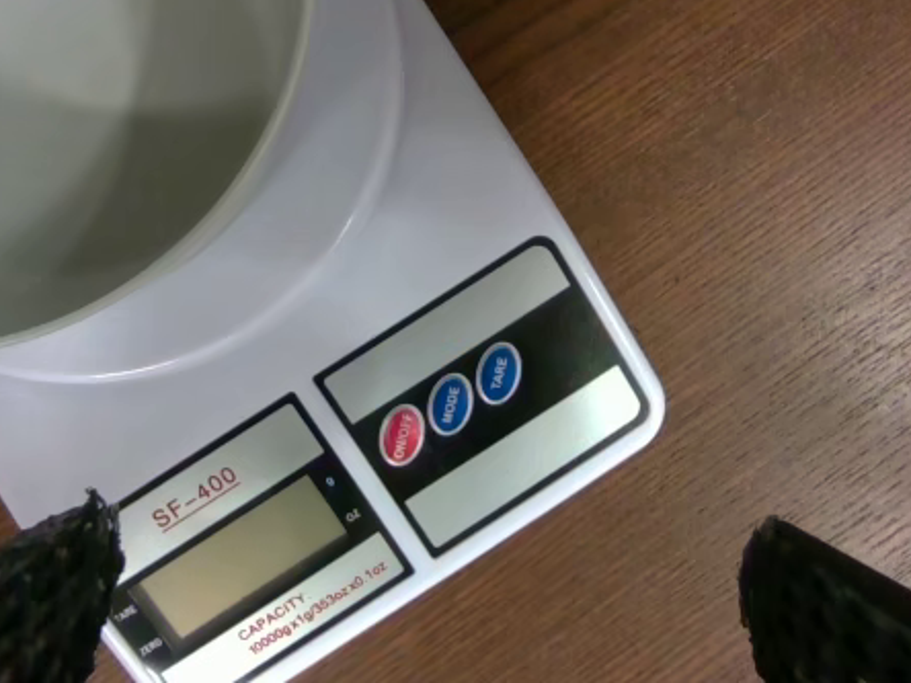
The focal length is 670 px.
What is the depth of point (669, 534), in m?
0.19
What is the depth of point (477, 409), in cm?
16.9
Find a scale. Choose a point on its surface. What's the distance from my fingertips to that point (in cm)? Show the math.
Where the fingertips would meet: at (435, 550), depth ≈ 9.5 cm
Scale: at (333, 423), depth ≈ 16.6 cm
Forward = object depth − fingertip depth = 16.6 − 9.5 = 7.1 cm
Right of the fingertips ≈ -2.6 cm
Down from the fingertips ≈ -0.7 cm
Straight-line distance = √(forward² + right² + down²) = √(7.1² + (-2.6)² + (-0.7)²) = 7.6 cm
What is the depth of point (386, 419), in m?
0.17
